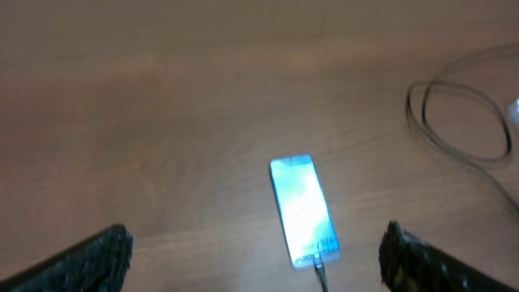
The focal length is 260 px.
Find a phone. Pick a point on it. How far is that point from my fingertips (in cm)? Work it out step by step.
Where the fingertips would meet: pixel (257, 239), depth ≈ 9.5 cm
Phone: pixel (310, 235), depth ≈ 39.4 cm
Ahead = object depth − fingertip depth = 39.4 − 9.5 = 29.9 cm
Right of the fingertips ≈ 7.7 cm
Down from the fingertips ≈ 10.0 cm
Straight-line distance = √(ahead² + right² + down²) = √(29.9² + 7.7² + 10.0²) = 32.5 cm
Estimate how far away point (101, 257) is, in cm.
7.9
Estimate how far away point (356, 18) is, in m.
0.642
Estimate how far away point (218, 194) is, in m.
0.421
